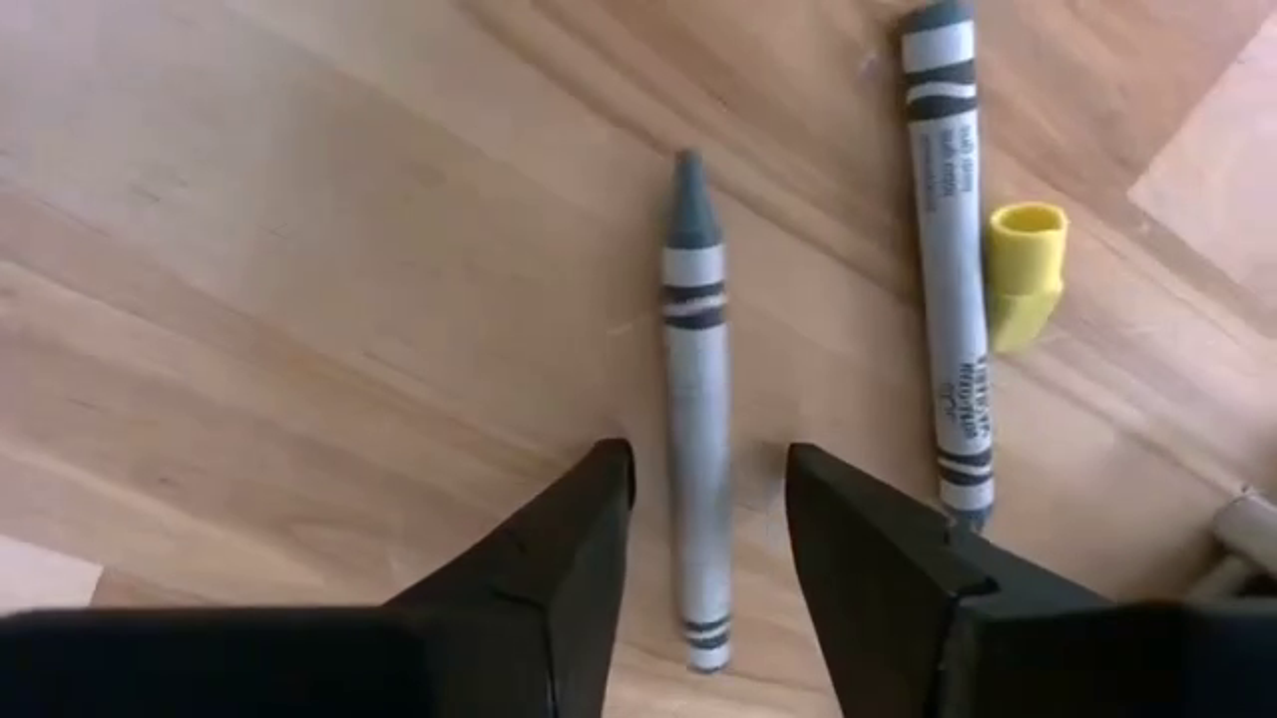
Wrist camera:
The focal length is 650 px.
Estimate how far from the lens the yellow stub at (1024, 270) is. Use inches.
approx. 3 in

